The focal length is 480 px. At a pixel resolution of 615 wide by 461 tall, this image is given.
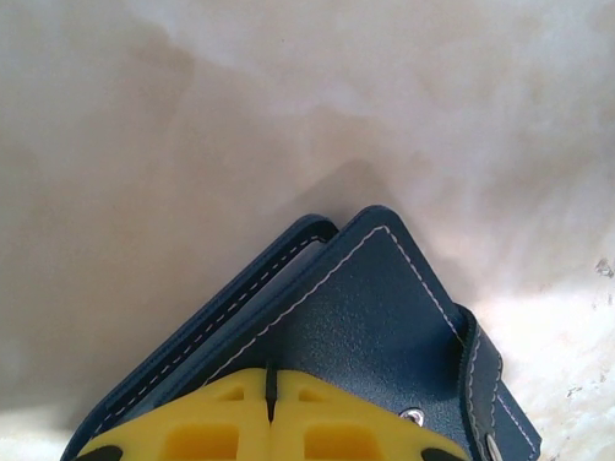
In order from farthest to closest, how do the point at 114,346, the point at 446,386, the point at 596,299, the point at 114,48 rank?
the point at 596,299 > the point at 446,386 > the point at 114,346 > the point at 114,48

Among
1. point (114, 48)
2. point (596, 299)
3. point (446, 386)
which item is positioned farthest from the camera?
point (596, 299)

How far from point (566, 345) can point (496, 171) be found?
8.4cm

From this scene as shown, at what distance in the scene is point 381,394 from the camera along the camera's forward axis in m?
0.108

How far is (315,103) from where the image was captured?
0.289ft

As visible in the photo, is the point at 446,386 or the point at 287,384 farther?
the point at 446,386

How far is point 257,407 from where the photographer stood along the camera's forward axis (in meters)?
0.075

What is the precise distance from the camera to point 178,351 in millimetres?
93

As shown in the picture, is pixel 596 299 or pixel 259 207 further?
pixel 596 299

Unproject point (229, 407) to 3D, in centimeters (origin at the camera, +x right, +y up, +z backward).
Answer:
(-1.2, -2.7, -7.4)

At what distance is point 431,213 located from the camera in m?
0.113

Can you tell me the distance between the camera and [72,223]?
76 mm

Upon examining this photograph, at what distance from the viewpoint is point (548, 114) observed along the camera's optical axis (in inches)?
4.63

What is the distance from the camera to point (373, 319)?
0.325 ft

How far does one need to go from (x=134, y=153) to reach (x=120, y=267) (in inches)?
0.83

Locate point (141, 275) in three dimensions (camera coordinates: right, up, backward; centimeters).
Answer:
(-3.0, -0.8, -8.6)

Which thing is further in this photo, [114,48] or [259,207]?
[259,207]

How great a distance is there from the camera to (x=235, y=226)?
91mm

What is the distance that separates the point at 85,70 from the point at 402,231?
2.45 inches

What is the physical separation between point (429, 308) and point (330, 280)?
27 mm

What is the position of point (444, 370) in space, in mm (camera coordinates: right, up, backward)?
(31, -32, -114)

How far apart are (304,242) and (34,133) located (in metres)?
0.052

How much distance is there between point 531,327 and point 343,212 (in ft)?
0.285
